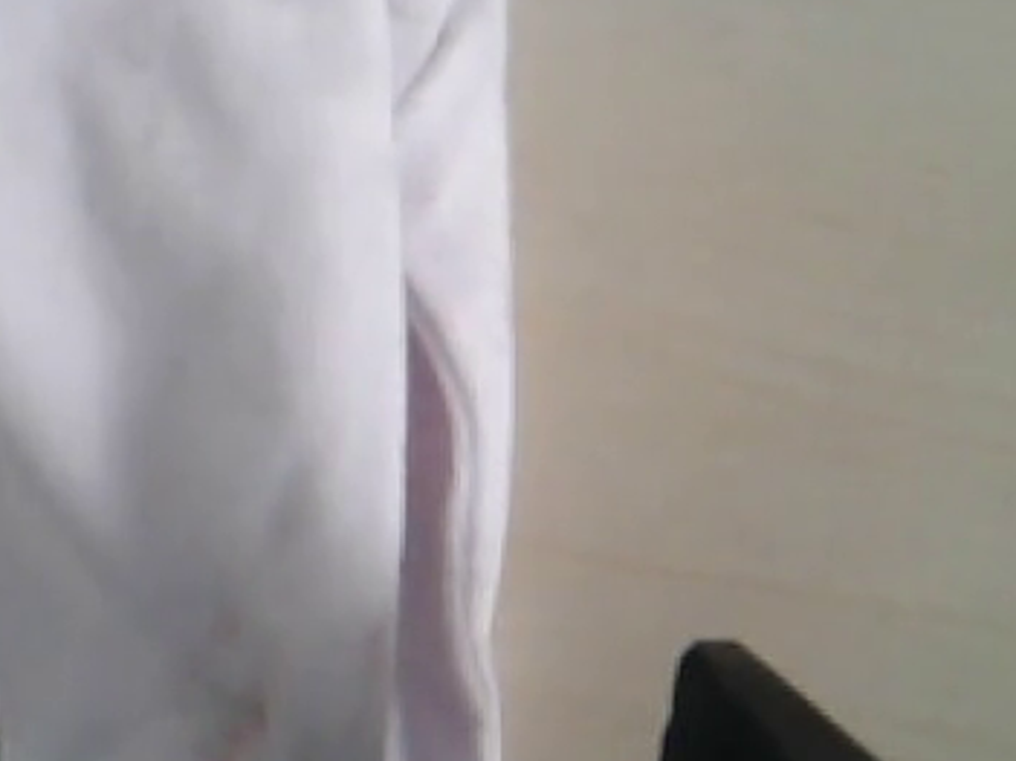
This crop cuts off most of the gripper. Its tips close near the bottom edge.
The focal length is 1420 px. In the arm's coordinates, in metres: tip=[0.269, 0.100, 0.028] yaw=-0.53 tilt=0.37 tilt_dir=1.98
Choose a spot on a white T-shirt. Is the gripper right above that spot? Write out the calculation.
White T-shirt: at (59, 308)
Going straight down, the gripper lands at: (406, 642)
Error right in the picture ~ -0.038 m
Error up in the picture ~ 0.032 m
Picture right, in the arm's axes = (cos(yaw), sin(yaw)) = (cos(-0.53), sin(-0.53)) = (0.863, -0.506)
Picture up, in the arm's axes = (-sin(yaw), cos(yaw)) = (0.506, 0.863)
Move = error right * picture right + error up * picture up = -0.038 * (0.863, -0.506) + 0.032 * (0.506, 0.863) = (-0.017, 0.047) m
New position = tip + move = (0.269, 0.100) + (-0.017, 0.047) = (0.252, 0.147) m
Length of the move = sqrt((-0.017)**2 + 0.047**2) = 0.050 m
Lined up (within 0.02 m)? 0.050 >= 0.02, so no
